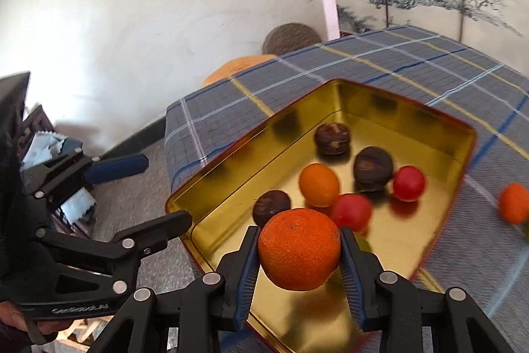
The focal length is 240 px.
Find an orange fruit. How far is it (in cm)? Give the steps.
Pixel: (298, 246)
Edge pixels: (257, 249), (340, 249)
Size in the image = 340 - 257 = 83 px
Physical size ≈ 3.6 cm
Depth = focal length · physical size / size in the image = 240 · 3.6 / 83 = 10.4 cm
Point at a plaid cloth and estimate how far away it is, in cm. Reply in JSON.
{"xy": [469, 87], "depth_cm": 31.1}
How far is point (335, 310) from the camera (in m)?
0.15
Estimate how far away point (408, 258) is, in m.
0.16
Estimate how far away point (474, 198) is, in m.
0.18
